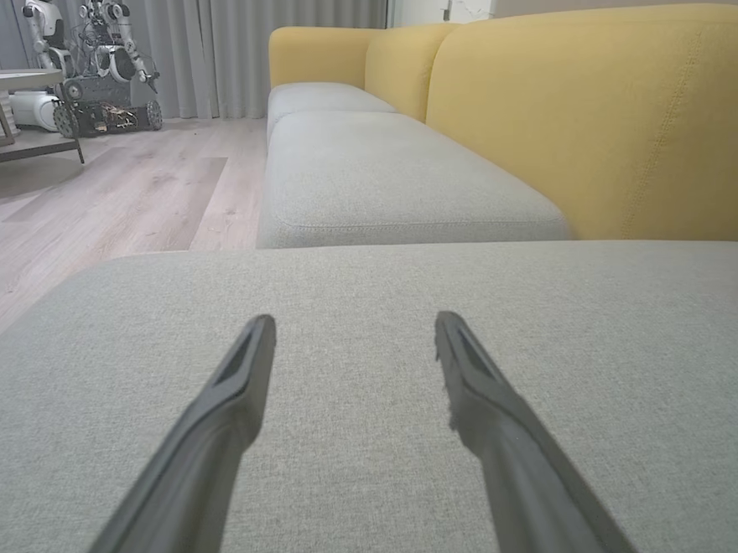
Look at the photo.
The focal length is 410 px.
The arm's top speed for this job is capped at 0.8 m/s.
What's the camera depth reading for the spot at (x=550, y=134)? It's roughly 0.88 m from the lens.
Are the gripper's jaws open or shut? Open
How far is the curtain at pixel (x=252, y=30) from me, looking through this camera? That's 3.24 m.
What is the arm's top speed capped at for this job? The arm's top speed is capped at 0.8 m/s.
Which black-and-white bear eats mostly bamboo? The giant panda eats mostly bamboo.
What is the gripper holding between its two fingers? The gripper isn't holding anything between its fingers.
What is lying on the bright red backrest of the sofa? The sofa's backrest is yellow, not red, and nothing can be seen lying on it.
